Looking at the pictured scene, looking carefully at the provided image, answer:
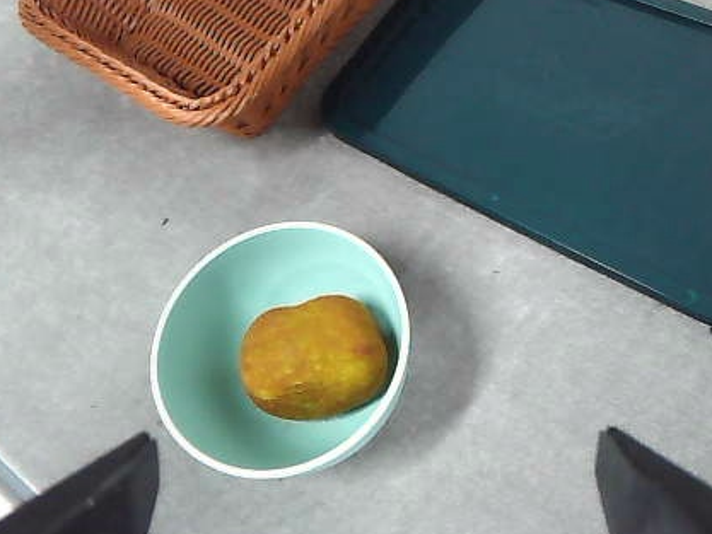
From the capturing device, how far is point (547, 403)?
35.6 centimetres

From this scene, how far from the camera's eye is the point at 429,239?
410mm

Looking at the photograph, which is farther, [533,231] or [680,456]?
[533,231]

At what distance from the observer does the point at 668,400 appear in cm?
34.3

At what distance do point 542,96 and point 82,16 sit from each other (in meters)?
0.294

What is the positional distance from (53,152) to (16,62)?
95mm

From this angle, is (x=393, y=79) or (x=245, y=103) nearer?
(x=245, y=103)

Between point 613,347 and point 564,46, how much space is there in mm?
180

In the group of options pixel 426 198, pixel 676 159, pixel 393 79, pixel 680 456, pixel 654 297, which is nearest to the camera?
pixel 680 456

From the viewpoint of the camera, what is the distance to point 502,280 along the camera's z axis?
1.274ft

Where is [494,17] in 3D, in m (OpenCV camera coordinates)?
(0.082, -0.148, 0.457)

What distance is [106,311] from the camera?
0.440m

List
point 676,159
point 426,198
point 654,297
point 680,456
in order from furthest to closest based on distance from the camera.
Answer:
1. point 426,198
2. point 676,159
3. point 654,297
4. point 680,456

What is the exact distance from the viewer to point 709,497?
9.5cm

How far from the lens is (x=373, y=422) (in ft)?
1.032

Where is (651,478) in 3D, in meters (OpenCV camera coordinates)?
(0.039, 0.028, 0.101)

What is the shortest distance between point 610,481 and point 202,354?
29.0 cm

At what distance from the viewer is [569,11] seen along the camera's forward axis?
0.446m

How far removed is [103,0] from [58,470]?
0.976 ft

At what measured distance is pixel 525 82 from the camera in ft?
1.418

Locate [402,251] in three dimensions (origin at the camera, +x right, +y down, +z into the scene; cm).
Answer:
(2.5, -0.8, 41.1)

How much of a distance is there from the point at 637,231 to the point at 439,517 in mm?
168

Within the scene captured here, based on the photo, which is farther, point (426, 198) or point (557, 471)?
point (426, 198)
